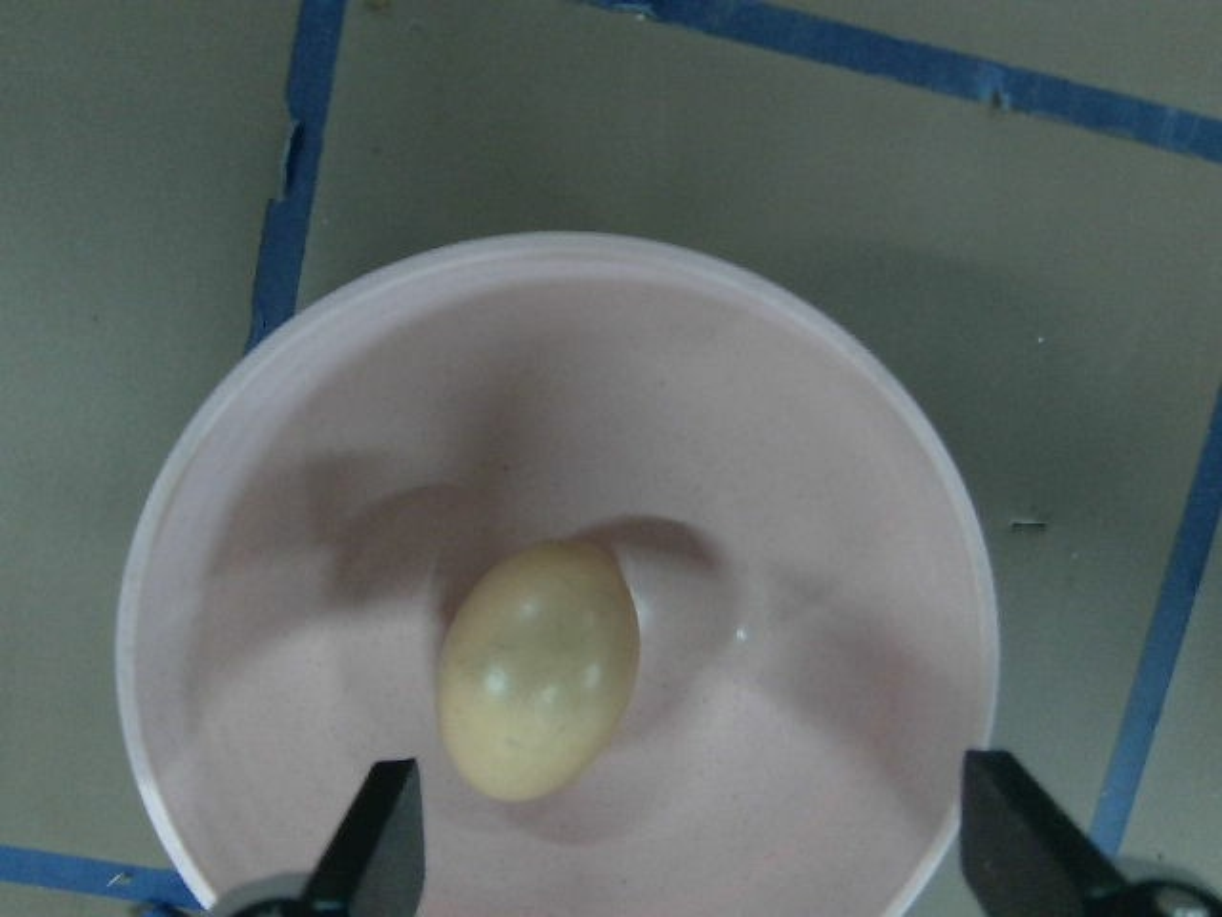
est. distance the egg near (539, 665) to the bowl near (802, 478): 7.0 centimeters
object width the egg: 4.2 centimeters
